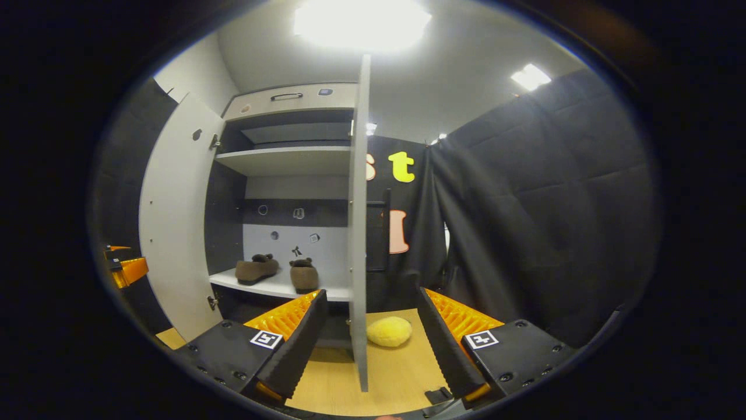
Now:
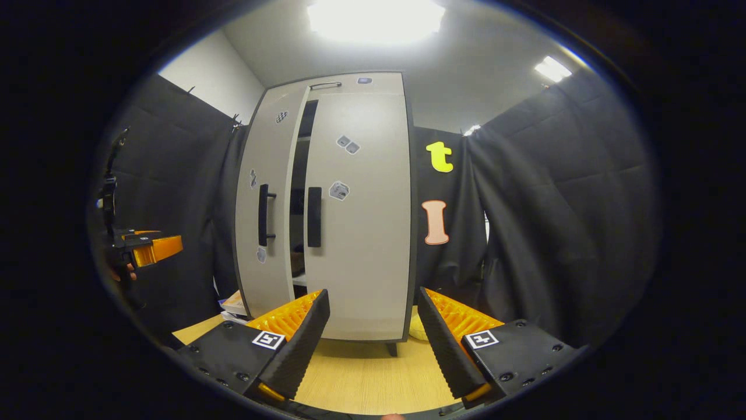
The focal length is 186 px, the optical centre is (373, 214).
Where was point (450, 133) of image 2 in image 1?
[414, 143]
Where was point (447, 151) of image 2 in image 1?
[410, 161]
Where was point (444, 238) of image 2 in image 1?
[404, 247]
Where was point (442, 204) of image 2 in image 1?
[402, 214]
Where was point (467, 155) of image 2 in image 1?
[429, 165]
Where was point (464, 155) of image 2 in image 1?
[427, 165]
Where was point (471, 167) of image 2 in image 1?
[433, 177]
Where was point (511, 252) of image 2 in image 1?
[471, 260]
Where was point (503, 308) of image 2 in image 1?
hidden
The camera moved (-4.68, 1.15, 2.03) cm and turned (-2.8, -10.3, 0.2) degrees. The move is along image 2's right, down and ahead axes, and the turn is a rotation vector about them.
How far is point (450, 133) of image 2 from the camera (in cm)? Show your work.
In image 1: (414, 143)
Lens distortion: too large to triangulate
Estimated depth ≈ 132.8 cm
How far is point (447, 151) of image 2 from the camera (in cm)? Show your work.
In image 1: (410, 161)
Lens distortion: too large to triangulate
Estimated depth ≈ 129.9 cm
